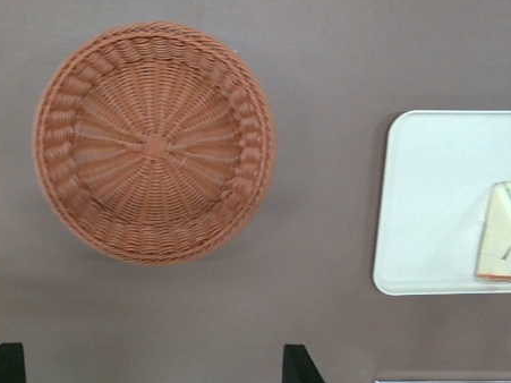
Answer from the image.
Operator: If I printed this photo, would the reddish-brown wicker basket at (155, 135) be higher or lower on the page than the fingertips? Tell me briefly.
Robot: In the photo, the reddish-brown wicker basket at (155, 135) appears higher than the fingertips.
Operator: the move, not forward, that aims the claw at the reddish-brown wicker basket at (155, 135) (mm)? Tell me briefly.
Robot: Needs 30 mm left and 80 mm up to point at the reddish-brown wicker basket at (155, 135).
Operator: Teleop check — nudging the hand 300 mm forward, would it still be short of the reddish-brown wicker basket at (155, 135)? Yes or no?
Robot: yes
